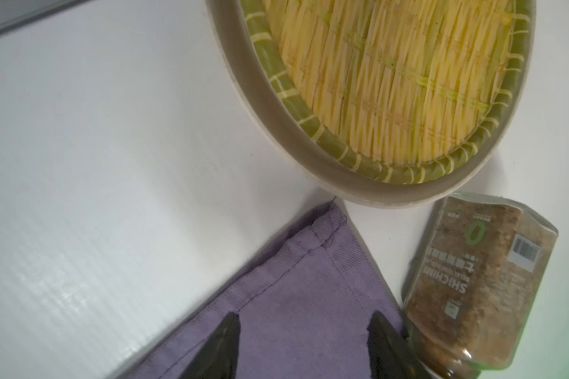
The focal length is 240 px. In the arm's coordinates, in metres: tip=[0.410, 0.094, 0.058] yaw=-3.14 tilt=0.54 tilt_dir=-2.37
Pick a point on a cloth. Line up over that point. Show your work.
Cloth: pixel (305, 296)
Going straight down, the gripper lands at: (272, 274)
Offset right in the image ≈ 0.020 m
Offset up in the image ≈ -0.017 m
Image right, in the arm's axes = (cos(yaw), sin(yaw)) = (cos(-3.14), sin(-3.14)) = (-1.000, -0.002)
Image up, in the arm's axes = (-sin(yaw), cos(yaw)) = (0.002, -1.000)
Move = offset right × image right + offset up × image up = 0.020 × (-1.000, -0.002) + (-0.017) × (0.002, -1.000) = (-0.020, 0.017) m
New position = tip + move = (0.410, 0.094) + (-0.020, 0.017) = (0.390, 0.111) m
Length of the move = √((-0.020)² + 0.017²) = 0.026 m
Lined up before moving (within 0.02 m)? 0.026 ≥ 0.02, so no
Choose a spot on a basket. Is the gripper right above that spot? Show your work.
Basket: pixel (395, 81)
Going straight down, the gripper lands at: (272, 274)
Offset right in the image ≈ 0.067 m
Offset up in the image ≈ 0.101 m
Image right, in the arm's axes = (cos(yaw), sin(yaw)) = (cos(-3.14), sin(-3.14)) = (-1.000, -0.002)
Image up, in the arm's axes = (-sin(yaw), cos(yaw)) = (0.002, -1.000)
Move = offset right × image right + offset up × image up = 0.067 × (-1.000, -0.002) + 0.101 × (0.002, -1.000) = (-0.067, -0.101) m
New position = tip + move = (0.410, 0.094) + (-0.067, -0.101) = (0.343, -0.007) m
Length of the move = √((-0.067)² + (-0.101)²) = 0.121 m
Lined up (within 0.02 m)? 0.121 ≥ 0.02, so no
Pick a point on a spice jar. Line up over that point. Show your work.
Spice jar: pixel (483, 259)
Going straight down, the gripper lands at: (272, 274)
Offset right in the image ≈ 0.108 m
Offset up in the image ≈ 0.008 m
Image right, in the arm's axes = (cos(yaw), sin(yaw)) = (cos(-3.14), sin(-3.14)) = (-1.000, -0.002)
Image up, in the arm's axes = (-sin(yaw), cos(yaw)) = (0.002, -1.000)
Move = offset right × image right + offset up × image up = 0.108 × (-1.000, -0.002) + 0.008 × (0.002, -1.000) = (-0.108, -0.008) m
New position = tip + move = (0.410, 0.094) + (-0.108, -0.008) = (0.302, 0.086) m
Length of the move = √((-0.108)² + (-0.008)²) = 0.108 m
Lined up before moving (within 0.02 m)? 0.108 ≥ 0.02, so no
